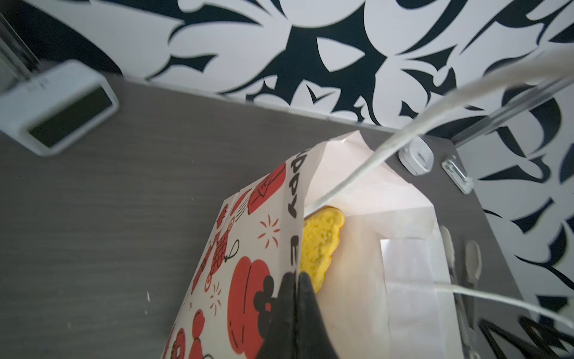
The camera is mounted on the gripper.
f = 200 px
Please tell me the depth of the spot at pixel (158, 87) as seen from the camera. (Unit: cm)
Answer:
42.8
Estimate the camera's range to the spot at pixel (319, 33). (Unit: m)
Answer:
0.398
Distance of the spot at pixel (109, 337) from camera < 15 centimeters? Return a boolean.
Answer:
False
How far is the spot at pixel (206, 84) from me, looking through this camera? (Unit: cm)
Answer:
47.2
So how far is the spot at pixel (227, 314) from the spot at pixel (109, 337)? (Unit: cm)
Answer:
26.6
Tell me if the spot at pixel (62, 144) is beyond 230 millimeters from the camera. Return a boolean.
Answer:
True
